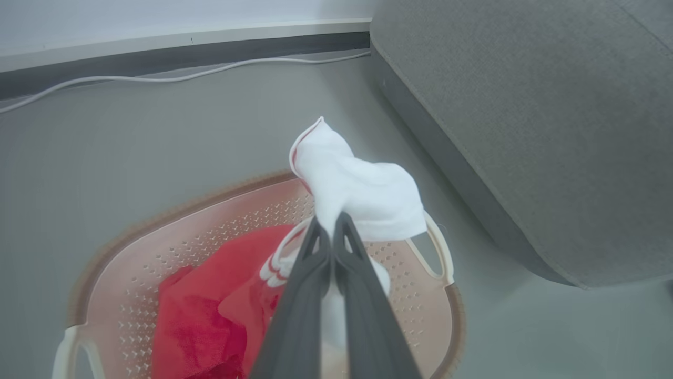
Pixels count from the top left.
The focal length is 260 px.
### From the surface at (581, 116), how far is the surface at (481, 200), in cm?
17.6 cm

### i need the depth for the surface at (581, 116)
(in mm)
260 mm

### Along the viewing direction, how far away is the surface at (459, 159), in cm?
41.1 cm

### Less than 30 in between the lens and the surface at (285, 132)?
yep

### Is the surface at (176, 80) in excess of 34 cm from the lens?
yep

